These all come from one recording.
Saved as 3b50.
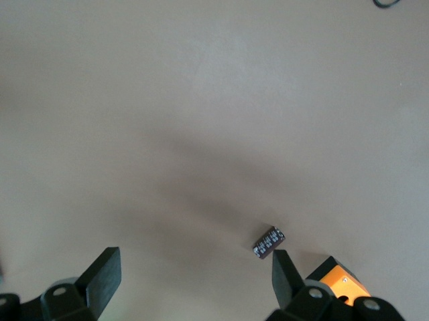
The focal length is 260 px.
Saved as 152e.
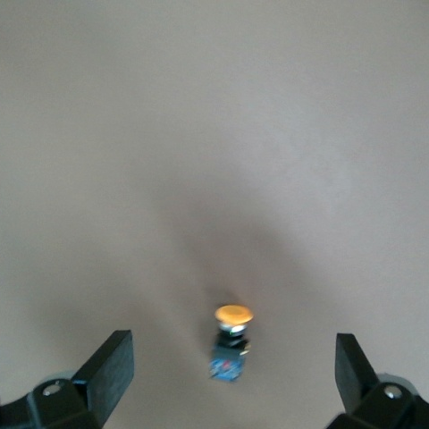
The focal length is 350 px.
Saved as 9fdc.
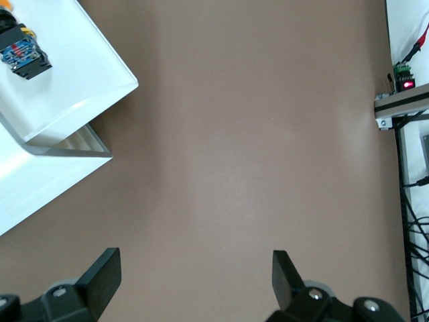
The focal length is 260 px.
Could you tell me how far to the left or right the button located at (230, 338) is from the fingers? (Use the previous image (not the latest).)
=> Left: 0.8 inches
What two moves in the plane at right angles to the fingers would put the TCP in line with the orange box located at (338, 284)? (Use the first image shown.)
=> Right: 9.2 inches and down: 7.6 inches
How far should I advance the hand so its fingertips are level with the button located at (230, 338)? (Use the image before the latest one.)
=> Approx. 8.5 inches
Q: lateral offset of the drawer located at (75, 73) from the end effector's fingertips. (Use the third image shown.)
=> Left: 6.4 inches
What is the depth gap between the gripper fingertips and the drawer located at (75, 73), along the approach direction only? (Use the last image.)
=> Approx. 7.0 inches
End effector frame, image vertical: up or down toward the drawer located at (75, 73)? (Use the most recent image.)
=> Up
